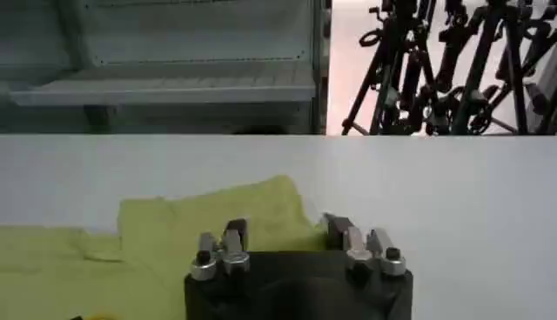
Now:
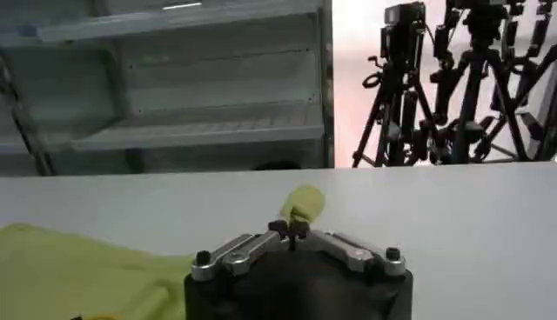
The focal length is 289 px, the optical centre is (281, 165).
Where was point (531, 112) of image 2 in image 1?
[537, 83]
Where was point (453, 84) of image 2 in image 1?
[462, 46]
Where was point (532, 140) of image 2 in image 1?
[535, 114]
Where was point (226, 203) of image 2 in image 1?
[188, 185]
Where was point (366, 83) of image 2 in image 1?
[363, 40]
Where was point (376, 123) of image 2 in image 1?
[370, 87]
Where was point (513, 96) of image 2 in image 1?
[522, 64]
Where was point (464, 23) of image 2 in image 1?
out of view
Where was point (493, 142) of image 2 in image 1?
[493, 114]
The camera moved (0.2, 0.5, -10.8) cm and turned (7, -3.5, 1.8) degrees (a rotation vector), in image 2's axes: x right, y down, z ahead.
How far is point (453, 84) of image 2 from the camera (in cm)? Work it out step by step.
Match in image 1: (462, 46)
Lens distortion: small
With the camera's turn undone = (462, 46) rotated by (-7, 3.5, -1.8) degrees = (476, 76)
Disparity in x = 476 - 453 = 23 px
Pixels from centre = 476 - 281 = 195 px
Depth = (focal length * move right - pixels from centre * move ahead) / disparity = (289 * 0.2 - 195 * (-10.8)) / 23 = (57.8 - (-2106)) / 23 = 2163.8 / 23 = 94.1 cm
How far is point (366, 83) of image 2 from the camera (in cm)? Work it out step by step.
Match in image 1: (363, 40)
Lens distortion: small
With the camera's turn undone = (363, 40) rotated by (-7, 3.5, -1.8) degrees = (375, 75)
Disparity in x = 375 - 366 = 9 px, too small to triangulate
Estimated depth: about 112.8 cm
